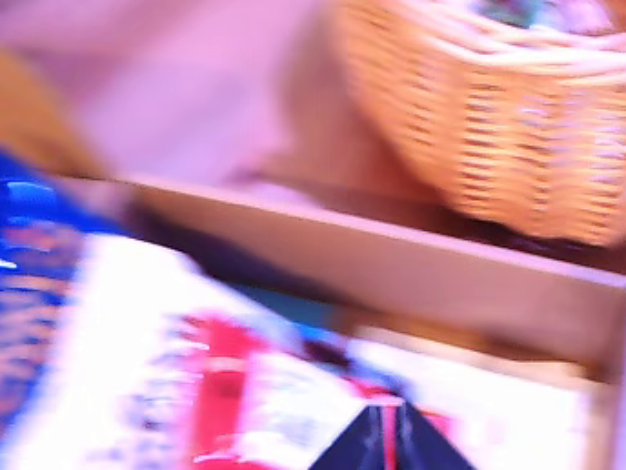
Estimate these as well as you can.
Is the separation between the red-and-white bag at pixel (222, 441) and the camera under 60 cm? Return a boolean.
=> true
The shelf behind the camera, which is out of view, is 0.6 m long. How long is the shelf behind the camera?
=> The shelf behind the camera is 0.6 m long.
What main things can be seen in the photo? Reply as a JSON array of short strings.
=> ["wicker basket", "open container with packages", "white and red package", "shiny blue package", "dark gripper tip"]
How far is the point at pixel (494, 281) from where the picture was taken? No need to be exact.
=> 30 cm
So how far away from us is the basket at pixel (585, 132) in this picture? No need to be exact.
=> 29 cm
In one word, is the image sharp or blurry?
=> Blurry
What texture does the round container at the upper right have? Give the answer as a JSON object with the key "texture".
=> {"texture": "woven"}
